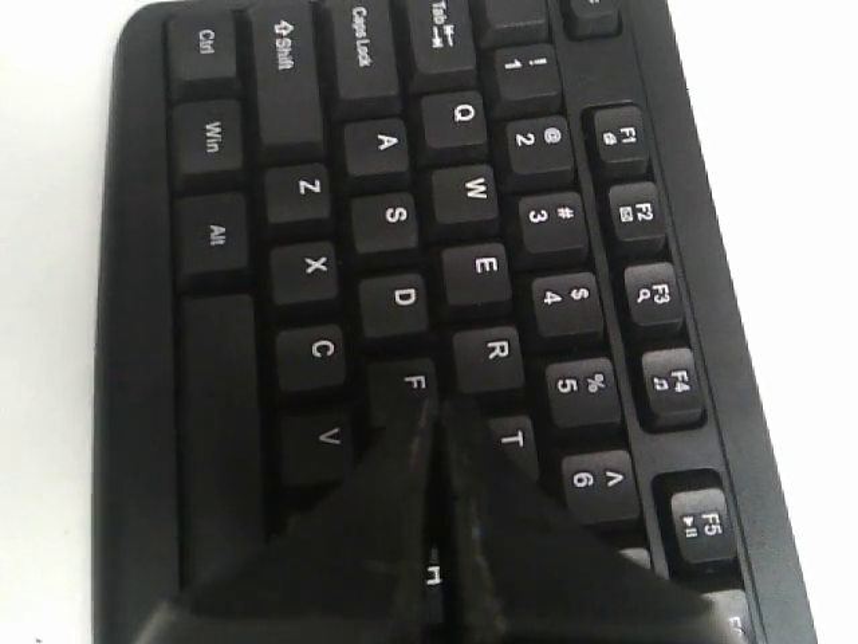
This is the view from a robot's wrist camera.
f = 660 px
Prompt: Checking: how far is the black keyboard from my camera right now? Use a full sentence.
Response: In this image, the depth of the black keyboard is roughly 0.149 meters.

